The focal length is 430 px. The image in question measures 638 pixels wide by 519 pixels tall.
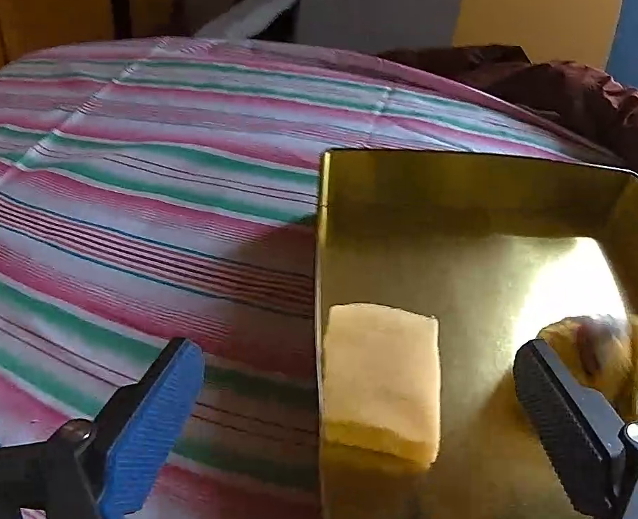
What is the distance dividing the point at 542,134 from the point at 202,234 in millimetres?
372

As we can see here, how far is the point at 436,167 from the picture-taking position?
0.984 feet

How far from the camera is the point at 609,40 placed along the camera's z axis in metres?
0.72

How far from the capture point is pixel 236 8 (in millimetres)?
701

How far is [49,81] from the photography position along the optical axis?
0.47 meters

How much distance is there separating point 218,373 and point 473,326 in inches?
6.12

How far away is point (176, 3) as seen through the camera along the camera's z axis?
114.9 cm

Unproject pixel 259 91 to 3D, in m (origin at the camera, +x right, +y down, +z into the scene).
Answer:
(-0.068, -0.184, 0.445)

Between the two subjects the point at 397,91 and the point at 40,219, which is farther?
the point at 397,91

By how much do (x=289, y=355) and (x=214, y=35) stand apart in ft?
1.87

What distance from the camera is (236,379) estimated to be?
0.23 meters

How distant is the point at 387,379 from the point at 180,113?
34.7cm

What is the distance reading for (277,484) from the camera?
191mm

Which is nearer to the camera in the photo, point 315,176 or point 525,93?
point 315,176

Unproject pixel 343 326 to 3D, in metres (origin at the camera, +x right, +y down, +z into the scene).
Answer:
(0.012, 0.033, 0.207)

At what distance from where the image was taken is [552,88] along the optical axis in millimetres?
426

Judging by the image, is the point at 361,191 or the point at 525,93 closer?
the point at 361,191

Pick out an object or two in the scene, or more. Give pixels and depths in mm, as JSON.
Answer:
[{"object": "shiny gold tray", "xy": [471, 181], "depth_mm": 309}, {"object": "pale yellow sponge block", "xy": [383, 378], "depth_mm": 188}]
